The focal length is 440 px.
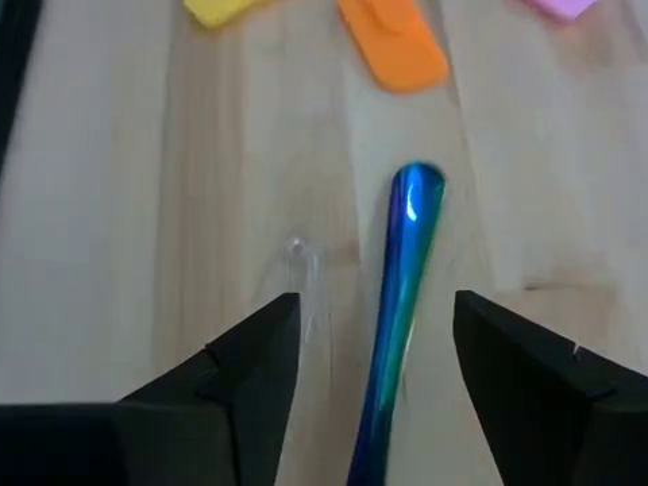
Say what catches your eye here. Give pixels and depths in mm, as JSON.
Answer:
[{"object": "thin iridescent blue-purple cutlery handle", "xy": [405, 270], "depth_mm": 151}]

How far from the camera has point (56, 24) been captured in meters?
0.204

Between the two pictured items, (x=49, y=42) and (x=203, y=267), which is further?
(x=49, y=42)

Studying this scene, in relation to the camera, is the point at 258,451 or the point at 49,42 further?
the point at 49,42

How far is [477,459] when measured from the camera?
13.3cm

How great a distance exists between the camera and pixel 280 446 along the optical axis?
0.089m

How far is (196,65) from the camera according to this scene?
0.192 meters

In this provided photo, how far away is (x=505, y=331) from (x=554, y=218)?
0.313ft

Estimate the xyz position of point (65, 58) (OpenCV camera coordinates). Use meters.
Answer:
(-0.113, -0.081, 0.197)

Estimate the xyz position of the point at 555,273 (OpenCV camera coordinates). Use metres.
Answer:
(0.081, 0.011, 0.151)

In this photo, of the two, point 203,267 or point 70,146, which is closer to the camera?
point 203,267

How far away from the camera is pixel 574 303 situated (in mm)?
147

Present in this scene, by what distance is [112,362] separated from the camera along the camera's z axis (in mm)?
151

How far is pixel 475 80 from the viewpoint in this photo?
180 mm

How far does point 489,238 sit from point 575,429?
0.104 meters

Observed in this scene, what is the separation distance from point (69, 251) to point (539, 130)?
18.5 cm

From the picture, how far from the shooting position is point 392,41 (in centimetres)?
18.7

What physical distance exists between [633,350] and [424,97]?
120 mm
